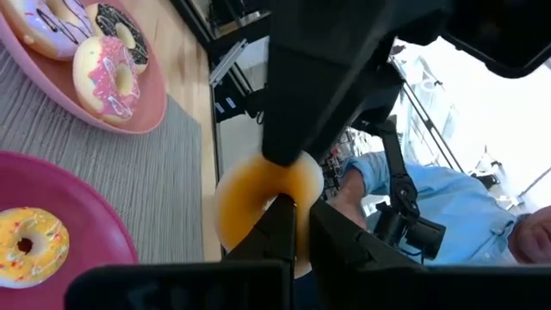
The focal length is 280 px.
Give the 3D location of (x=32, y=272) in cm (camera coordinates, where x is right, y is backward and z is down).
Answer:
(-16.1, -18.1, 7.5)

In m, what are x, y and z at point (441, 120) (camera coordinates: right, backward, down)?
(2.023, -3.430, -0.456)

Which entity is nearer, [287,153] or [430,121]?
[287,153]

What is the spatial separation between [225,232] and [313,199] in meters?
0.036

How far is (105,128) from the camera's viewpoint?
29.6cm

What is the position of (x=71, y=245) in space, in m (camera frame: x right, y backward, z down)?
(-0.170, -0.227, 0.073)

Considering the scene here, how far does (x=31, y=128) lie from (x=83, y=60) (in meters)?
0.078

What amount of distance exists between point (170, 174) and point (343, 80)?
1.297 ft

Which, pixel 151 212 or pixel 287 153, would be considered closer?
pixel 287 153

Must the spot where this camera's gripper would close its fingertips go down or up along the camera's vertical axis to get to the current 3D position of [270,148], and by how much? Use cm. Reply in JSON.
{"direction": "up", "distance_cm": 2.2}

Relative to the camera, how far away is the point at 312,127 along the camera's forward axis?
0.095 metres

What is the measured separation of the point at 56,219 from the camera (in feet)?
0.689

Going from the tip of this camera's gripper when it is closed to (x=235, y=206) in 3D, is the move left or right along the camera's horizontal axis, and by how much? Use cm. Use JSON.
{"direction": "left", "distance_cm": 2.6}

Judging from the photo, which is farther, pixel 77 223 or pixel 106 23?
pixel 106 23

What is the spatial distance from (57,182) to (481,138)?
377.2 centimetres

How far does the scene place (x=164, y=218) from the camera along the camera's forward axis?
37.2cm

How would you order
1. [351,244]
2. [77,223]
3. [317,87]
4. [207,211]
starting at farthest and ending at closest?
1. [207,211]
2. [77,223]
3. [317,87]
4. [351,244]

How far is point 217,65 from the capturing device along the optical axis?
2.337 feet

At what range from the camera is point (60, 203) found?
0.231m

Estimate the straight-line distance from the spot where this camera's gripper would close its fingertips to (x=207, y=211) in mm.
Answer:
406

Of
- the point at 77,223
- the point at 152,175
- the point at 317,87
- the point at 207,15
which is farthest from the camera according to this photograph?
the point at 207,15

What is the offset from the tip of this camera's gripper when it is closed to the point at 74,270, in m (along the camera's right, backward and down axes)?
(-0.174, -0.113, 0.072)

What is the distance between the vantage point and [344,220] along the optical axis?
0.082 meters

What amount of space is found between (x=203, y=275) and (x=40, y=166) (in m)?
0.251

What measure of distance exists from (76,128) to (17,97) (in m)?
0.056

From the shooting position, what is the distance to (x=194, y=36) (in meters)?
0.728

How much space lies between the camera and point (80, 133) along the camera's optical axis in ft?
0.988
